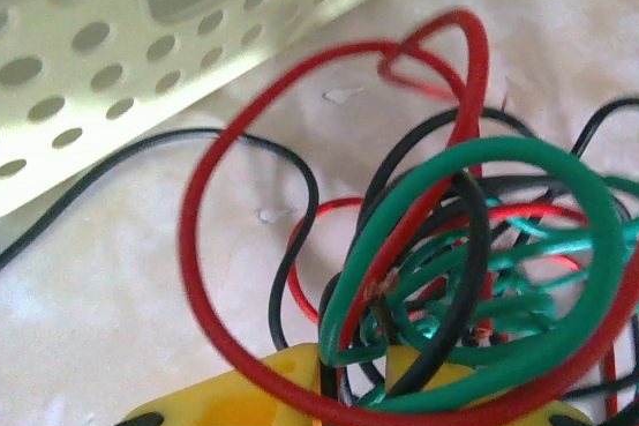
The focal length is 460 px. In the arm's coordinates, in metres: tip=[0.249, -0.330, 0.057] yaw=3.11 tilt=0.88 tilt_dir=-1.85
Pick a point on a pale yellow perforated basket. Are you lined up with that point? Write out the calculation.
Pale yellow perforated basket: at (100, 54)
Where the gripper would land if lowered vertically: (354, 368)
Offset right in the picture ≈ -0.059 m
Offset up in the picture ≈ 0.062 m
Picture right, in the arm's axes = (cos(yaw), sin(yaw)) = (cos(3.11), sin(3.11)) = (-1.000, 0.032)
Picture up, in the arm's axes = (-sin(yaw), cos(yaw)) = (-0.032, -1.000)
Move = offset right · picture right + offset up · picture up = -0.059 · (-1.000, 0.032) + 0.062 · (-0.032, -1.000) = (0.057, -0.064) m
New position = tip + move = (0.249, -0.330) + (0.057, -0.064) = (0.306, -0.394) m
Distance to move = √(0.057² + (-0.064)²) = 0.086 m
Lined up (within 0.02 m)? 0.086 ≥ 0.02, so no
